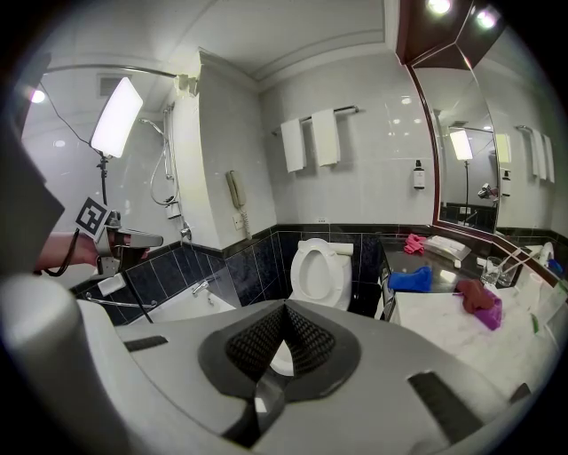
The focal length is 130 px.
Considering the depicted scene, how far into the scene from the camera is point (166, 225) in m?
0.983

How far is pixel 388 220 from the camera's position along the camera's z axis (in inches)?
28.86

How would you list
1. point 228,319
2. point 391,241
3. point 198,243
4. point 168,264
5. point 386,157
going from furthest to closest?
point 168,264
point 198,243
point 391,241
point 386,157
point 228,319

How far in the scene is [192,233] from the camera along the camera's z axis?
88.9 cm

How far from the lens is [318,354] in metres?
0.062

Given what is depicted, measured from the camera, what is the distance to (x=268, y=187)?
106.9 centimetres

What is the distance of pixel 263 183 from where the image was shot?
1010mm

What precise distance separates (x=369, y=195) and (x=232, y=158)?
0.894 m

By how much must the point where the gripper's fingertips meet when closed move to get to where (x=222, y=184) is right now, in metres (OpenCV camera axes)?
(-0.354, -0.326, 0.597)

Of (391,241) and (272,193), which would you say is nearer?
(391,241)

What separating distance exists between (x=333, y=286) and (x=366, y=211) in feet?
1.726

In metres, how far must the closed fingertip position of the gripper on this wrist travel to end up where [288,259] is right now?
1.153

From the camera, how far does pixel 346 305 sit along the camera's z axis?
80.9 centimetres

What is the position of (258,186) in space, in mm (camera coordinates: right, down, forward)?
(-200, -346, 969)

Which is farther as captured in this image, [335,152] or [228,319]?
[335,152]

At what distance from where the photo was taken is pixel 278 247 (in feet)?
3.991

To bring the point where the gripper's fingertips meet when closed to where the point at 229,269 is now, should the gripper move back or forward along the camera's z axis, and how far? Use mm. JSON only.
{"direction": "forward", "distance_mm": 656}

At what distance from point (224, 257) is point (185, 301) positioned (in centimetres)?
83.9

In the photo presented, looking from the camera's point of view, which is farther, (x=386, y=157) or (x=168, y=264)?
(x=168, y=264)

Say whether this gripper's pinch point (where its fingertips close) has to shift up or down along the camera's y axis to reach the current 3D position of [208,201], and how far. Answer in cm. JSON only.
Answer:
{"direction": "up", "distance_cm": 21.7}

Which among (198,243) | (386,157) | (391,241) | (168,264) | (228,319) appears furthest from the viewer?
(168,264)

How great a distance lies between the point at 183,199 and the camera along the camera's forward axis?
0.826 metres

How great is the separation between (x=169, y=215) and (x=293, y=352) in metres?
1.248

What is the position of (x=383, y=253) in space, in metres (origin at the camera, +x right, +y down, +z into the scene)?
(0.546, 0.120, 0.641)

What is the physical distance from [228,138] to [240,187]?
0.337 m

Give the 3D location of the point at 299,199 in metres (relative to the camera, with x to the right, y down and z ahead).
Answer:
(0.109, -0.249, 1.005)

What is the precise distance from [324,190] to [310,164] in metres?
0.210
